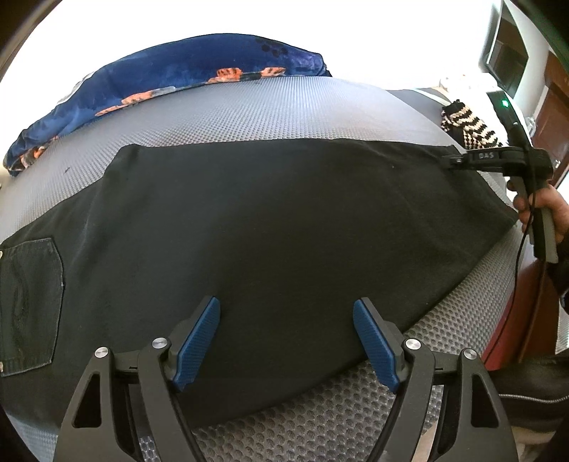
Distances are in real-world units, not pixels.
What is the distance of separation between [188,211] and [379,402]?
0.596 feet

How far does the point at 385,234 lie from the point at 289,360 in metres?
0.117

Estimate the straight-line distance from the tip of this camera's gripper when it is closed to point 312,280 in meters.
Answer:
0.021

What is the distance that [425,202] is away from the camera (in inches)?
7.44

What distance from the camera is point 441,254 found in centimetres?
15.4

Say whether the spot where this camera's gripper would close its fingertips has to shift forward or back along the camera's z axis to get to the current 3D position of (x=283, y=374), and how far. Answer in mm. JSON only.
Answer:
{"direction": "back", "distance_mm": 33}

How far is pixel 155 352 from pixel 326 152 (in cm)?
21.5

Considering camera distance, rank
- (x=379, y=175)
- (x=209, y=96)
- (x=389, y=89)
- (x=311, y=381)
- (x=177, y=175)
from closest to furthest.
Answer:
(x=311, y=381) → (x=177, y=175) → (x=379, y=175) → (x=209, y=96) → (x=389, y=89)

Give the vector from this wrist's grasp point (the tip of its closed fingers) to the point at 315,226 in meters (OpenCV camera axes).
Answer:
(0.023, -0.045, 0.026)

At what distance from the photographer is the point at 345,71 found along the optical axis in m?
0.484

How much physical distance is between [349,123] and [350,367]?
0.309 meters

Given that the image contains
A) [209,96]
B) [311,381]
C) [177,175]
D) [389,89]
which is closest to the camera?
[311,381]

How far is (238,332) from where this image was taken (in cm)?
10.9

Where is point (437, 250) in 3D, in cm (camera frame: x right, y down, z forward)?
(13.4, 0.8, 15.6)

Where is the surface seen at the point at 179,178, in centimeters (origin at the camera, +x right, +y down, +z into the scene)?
(-9.0, -5.4, 16.8)

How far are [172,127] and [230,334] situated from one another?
0.267 m

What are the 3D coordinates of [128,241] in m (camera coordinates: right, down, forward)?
(-0.113, 0.000, 0.130)

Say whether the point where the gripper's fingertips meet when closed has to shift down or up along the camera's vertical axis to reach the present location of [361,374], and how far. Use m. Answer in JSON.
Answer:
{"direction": "down", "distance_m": 0.043}

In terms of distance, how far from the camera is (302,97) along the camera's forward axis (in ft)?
1.066

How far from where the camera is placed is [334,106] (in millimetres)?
318

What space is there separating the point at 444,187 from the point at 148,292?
31.5cm

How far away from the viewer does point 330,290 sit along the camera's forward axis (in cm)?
12.9

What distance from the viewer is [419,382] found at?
0.049m

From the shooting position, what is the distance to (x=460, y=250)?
0.525ft

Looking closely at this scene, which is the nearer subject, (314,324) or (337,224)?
(314,324)

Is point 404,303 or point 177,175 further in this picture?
point 177,175
